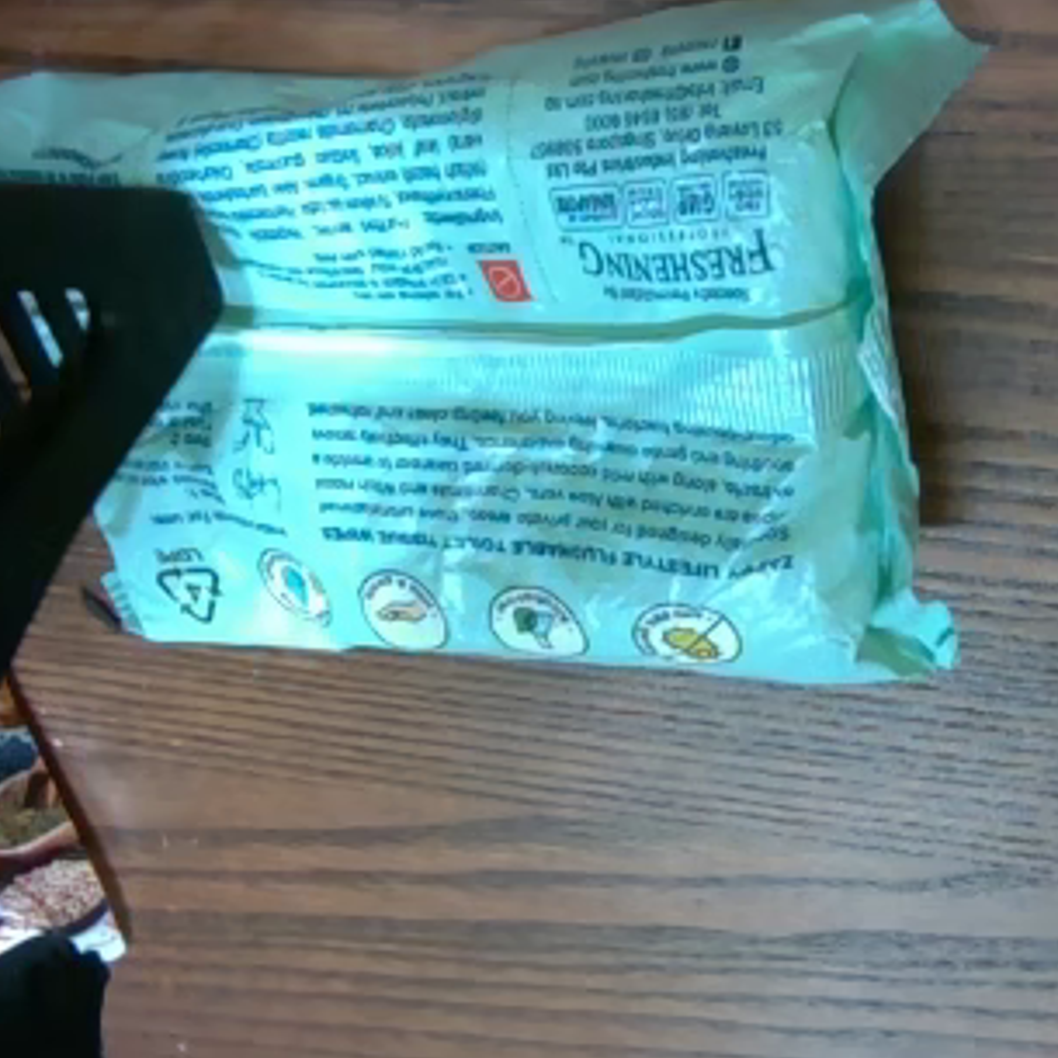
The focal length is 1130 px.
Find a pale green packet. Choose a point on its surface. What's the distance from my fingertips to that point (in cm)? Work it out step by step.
Where the fingertips would meet: at (685, 1002), depth ≈ 9.5 cm
Pale green packet: at (529, 386), depth ≈ 12.4 cm
Ahead = object depth - fingertip depth = 12.4 - 9.5 = 2.9 cm
Right of the fingertips ≈ -1.7 cm
Down from the fingertips ≈ -5.7 cm
Total distance = sqrt(ahead^2 + right^2 + down^2) = sqrt(2.9^2 + (-1.7)^2 + (-5.7)^2) = 6.6 cm
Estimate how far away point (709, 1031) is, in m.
0.207
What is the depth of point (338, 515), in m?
0.139
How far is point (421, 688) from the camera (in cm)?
18.2
